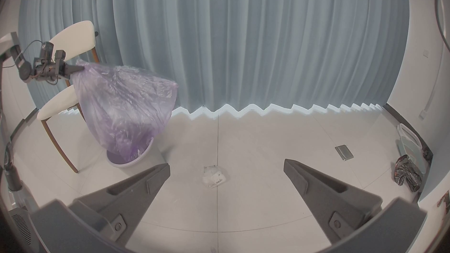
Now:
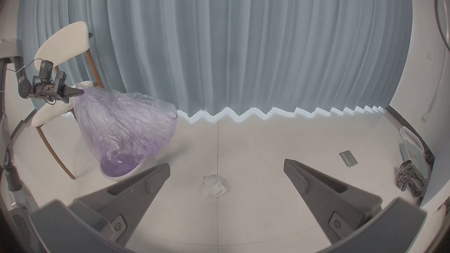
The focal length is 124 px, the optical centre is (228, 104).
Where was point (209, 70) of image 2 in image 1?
[210, 67]
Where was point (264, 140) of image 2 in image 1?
[262, 135]
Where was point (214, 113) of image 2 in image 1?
[214, 110]
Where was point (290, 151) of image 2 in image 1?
[288, 145]
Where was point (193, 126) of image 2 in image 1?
[194, 122]
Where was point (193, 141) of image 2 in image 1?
[194, 135]
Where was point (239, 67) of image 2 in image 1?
[237, 64]
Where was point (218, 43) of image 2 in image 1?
[218, 42]
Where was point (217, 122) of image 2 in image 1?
[217, 118]
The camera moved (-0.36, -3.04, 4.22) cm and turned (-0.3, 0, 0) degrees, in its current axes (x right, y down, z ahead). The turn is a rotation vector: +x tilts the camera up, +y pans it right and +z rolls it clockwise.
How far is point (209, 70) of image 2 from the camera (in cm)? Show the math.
Same point in image 1: (210, 67)
Lens distortion: small
Without the rotation = (210, 67) rotated by (0.3, 0, 0) degrees = (210, 66)
Disparity in y = 66 - 70 = -4 px, too small to triangulate
Estimated depth ≈ 66.6 cm
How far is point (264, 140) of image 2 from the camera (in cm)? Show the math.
Same point in image 1: (262, 135)
Lens distortion: small
Without the rotation = (262, 135) rotated by (0.3, 0, 0) degrees = (262, 134)
Disparity in y = 134 - 140 = -6 px, too small to triangulate
Estimated depth ≈ 72.4 cm
